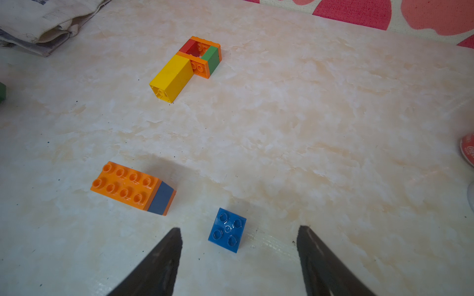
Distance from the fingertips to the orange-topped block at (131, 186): fourteen centimetres.
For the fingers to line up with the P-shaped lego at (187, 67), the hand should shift ten centimetres left.
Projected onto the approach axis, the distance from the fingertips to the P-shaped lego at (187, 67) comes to twenty-seven centimetres.
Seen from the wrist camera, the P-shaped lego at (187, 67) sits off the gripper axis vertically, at seven centimetres up.
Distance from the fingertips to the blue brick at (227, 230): eight centimetres.
